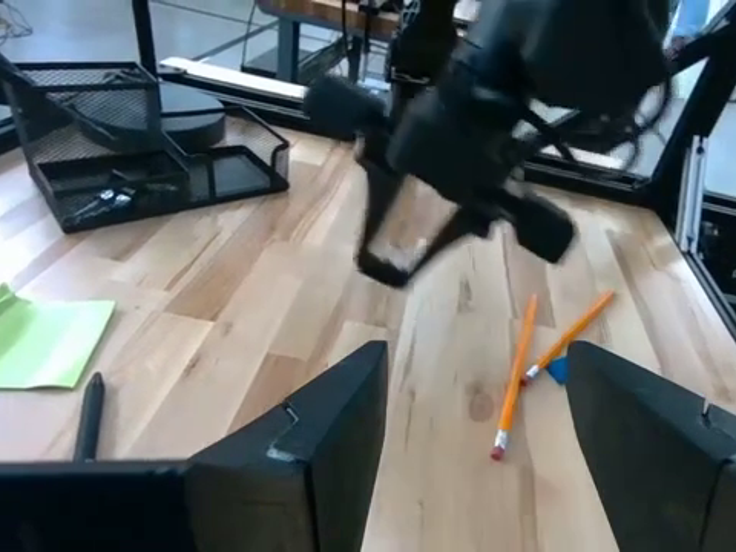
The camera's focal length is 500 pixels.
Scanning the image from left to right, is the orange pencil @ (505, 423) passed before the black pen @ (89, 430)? no
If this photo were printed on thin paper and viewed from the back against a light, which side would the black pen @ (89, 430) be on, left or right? right
